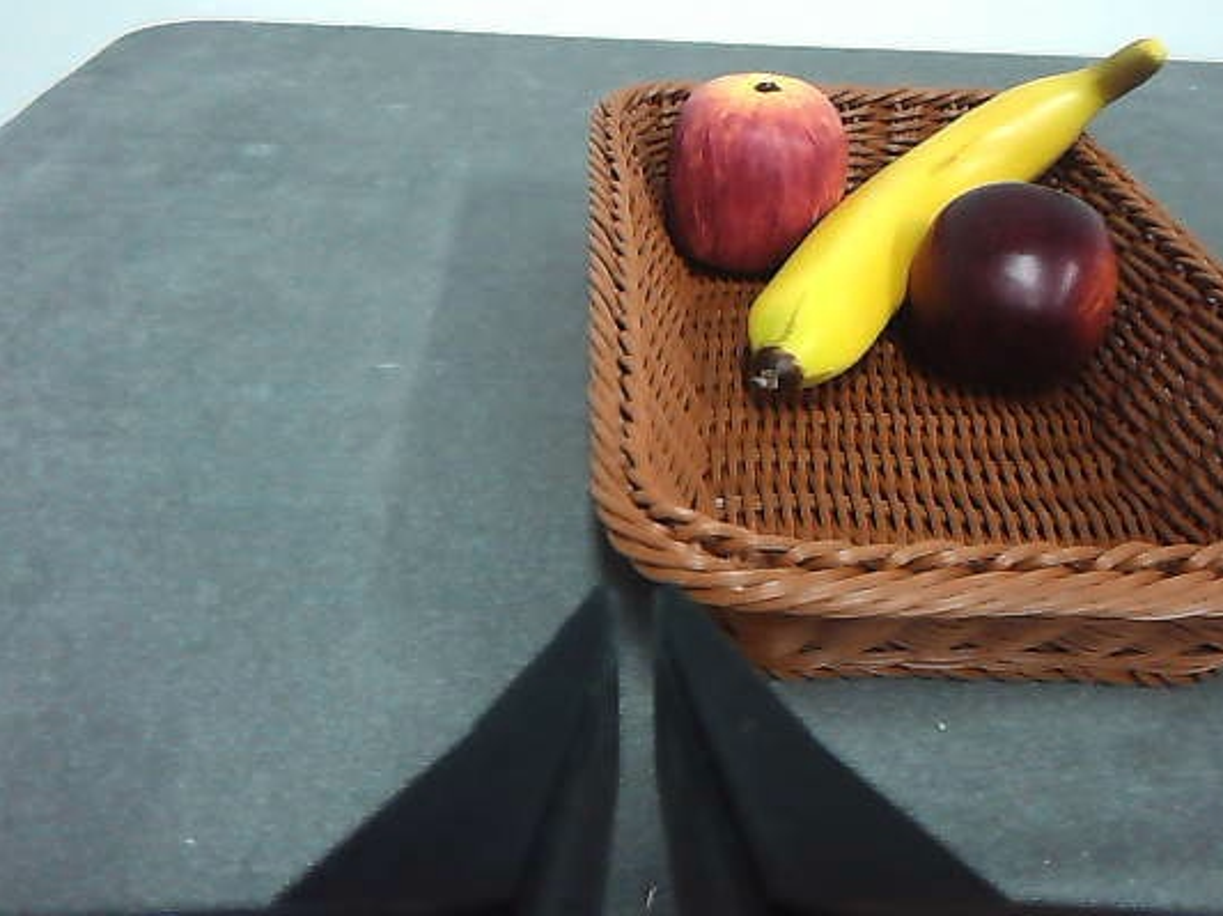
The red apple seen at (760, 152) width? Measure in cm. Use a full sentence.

The red apple seen at (760, 152) is approximately 6.4 centimetres in width.

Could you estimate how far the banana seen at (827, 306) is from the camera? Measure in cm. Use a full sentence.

In camera coordinates, the banana seen at (827, 306) has a depth of 32.6 centimetres.

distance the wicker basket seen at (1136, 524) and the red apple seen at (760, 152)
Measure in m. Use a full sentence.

distance from the wicker basket seen at (1136, 524) to the red apple seen at (760, 152) is roughly 0.171 metres

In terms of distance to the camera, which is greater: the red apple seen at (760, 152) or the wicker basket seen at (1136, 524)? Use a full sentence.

Measured from the camera, the farther of the red apple seen at (760, 152) and the wicker basket seen at (1136, 524) is the red apple.

